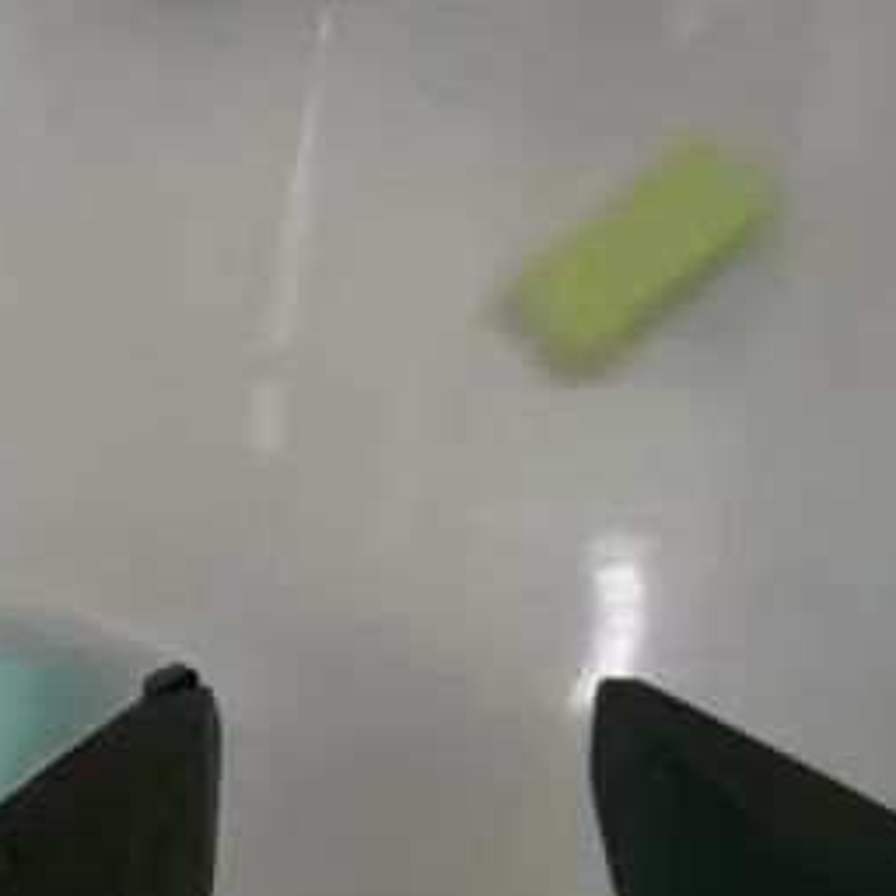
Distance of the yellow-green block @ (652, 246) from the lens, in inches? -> The depth is 11 inches.
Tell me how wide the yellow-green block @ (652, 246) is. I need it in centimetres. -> Maybe 3 centimetres.
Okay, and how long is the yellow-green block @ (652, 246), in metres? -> Probably 0.07 metres.
